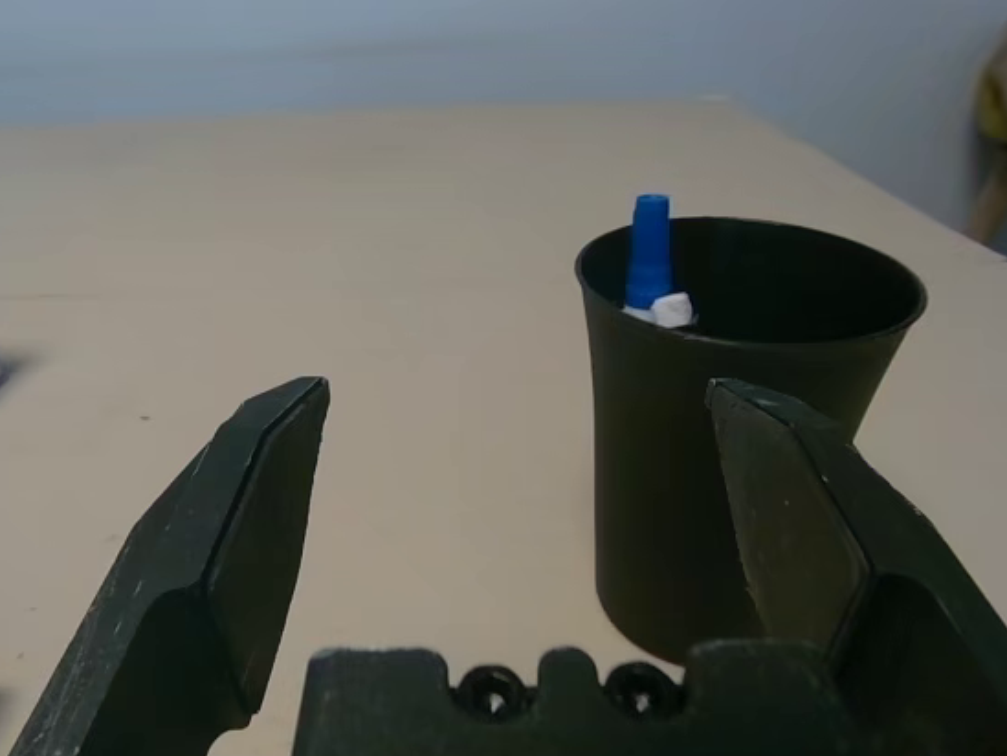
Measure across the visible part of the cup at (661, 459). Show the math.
Real size ≈ 12.2 cm
Edges: (597, 586), (781, 224)
Size in pixels = √((781 − 597)² + (586 − 224)²) = 406 px
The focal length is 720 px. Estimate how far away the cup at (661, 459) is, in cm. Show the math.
Distance = focal length × real size / size in pixels = 720 × 12.2 / 406 = 21.6 cm
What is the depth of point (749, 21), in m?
1.294
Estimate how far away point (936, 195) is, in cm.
145.8
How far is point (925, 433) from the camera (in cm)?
30.4
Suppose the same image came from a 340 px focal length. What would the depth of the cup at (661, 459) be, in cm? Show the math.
Distance = focal length × real size / size in pixels = 340 × 12.2 / 406 = 10.2 cm
